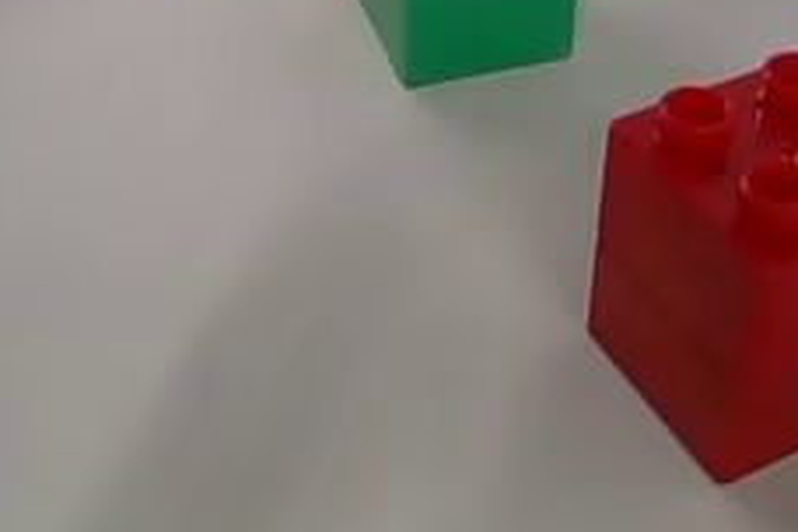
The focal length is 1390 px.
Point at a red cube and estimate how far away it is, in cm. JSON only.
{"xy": [757, 295], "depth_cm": 15.5}
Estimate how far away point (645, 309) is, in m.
0.178
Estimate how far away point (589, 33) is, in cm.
25.6
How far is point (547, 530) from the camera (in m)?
0.171
